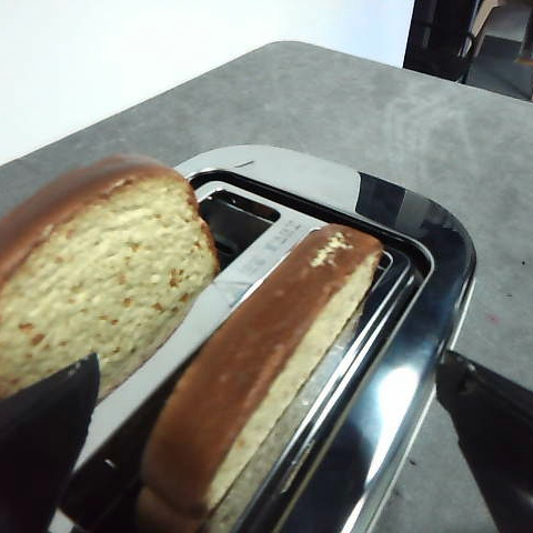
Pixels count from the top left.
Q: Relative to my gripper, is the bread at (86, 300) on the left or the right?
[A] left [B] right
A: A
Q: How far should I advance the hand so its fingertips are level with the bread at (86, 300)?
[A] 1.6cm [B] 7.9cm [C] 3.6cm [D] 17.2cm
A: C
